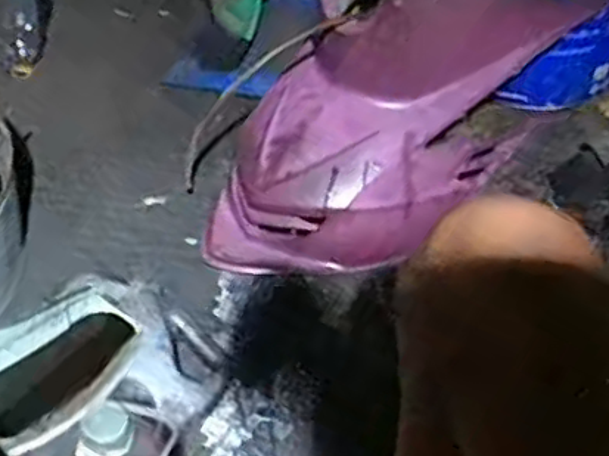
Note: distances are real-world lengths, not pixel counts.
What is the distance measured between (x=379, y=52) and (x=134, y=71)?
604 millimetres

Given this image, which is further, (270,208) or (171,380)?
(270,208)

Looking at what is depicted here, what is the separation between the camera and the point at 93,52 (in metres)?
1.43

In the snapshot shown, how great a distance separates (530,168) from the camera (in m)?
1.11

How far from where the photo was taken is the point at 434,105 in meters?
1.01

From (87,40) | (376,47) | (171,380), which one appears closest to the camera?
(171,380)

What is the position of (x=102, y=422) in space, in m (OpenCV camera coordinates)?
(-0.133, 0.128, 0.549)

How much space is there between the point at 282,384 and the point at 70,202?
0.36 metres

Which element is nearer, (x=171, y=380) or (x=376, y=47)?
(x=171, y=380)

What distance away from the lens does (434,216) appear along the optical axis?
99.8 centimetres

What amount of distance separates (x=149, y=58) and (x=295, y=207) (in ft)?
1.87

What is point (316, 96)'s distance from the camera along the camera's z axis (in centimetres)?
100.9

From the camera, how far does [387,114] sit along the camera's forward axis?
39.38 inches

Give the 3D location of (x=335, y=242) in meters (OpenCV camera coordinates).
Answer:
(0.036, 0.017, 1.003)

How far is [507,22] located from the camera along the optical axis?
40.20 inches

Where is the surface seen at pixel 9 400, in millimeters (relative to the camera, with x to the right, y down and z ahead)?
(-310, 182, 868)

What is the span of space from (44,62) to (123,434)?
1063 millimetres

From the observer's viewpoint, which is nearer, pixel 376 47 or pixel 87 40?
pixel 376 47

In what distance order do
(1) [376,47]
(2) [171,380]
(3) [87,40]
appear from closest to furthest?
(2) [171,380] < (1) [376,47] < (3) [87,40]

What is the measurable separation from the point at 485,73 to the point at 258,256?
35.3 centimetres

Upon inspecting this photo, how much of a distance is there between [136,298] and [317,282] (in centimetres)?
25.0

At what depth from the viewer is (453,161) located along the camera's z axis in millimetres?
1018

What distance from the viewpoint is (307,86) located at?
1015mm
